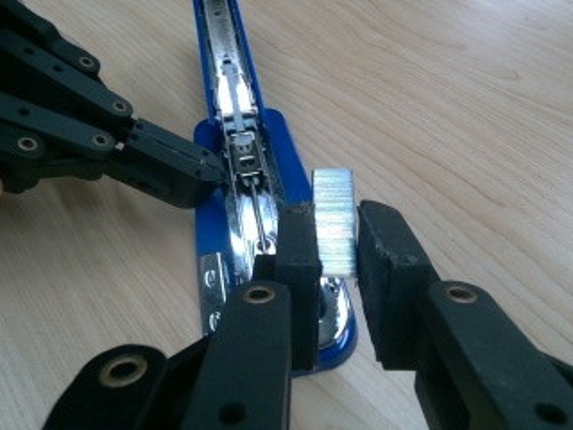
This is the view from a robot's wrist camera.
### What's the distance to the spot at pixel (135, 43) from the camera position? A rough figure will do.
27 centimeters

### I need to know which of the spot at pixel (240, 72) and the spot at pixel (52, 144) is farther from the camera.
the spot at pixel (240, 72)

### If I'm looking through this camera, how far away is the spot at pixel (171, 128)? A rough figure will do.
22 centimeters

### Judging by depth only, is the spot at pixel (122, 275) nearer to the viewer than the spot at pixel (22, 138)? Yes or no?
no

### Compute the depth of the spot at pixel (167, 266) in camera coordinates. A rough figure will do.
17 centimeters

